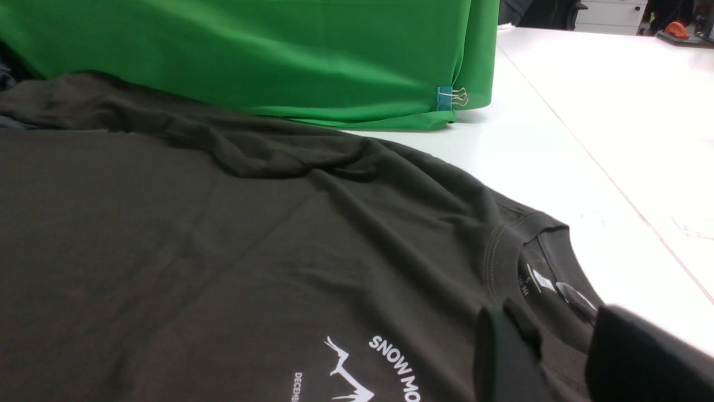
Prompt: From where the camera stands, is point (263,376) or point (261,301) closer?
Response: point (263,376)

Prompt: How far from the collar near (530,262) is point (598,284)?
Response: 1.9 in

Prompt: How far off is point (33,44) from whoever took this picture?
Response: 23.6 in

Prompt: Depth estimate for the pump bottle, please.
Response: no pump bottle in this image

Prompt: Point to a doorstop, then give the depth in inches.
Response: can't see any doorstop

